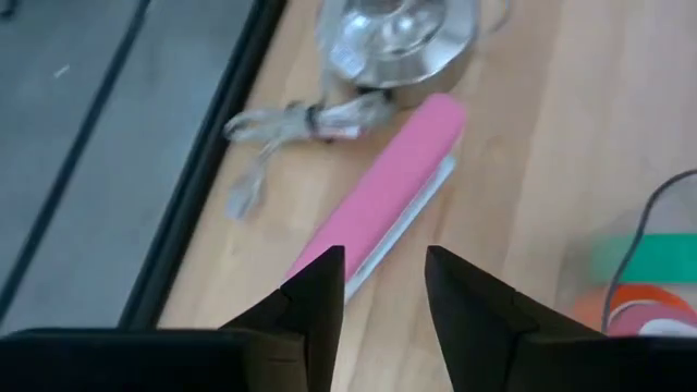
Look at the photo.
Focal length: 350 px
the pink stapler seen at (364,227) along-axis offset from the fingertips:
9 centimetres.
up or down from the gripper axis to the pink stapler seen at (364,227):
Down.
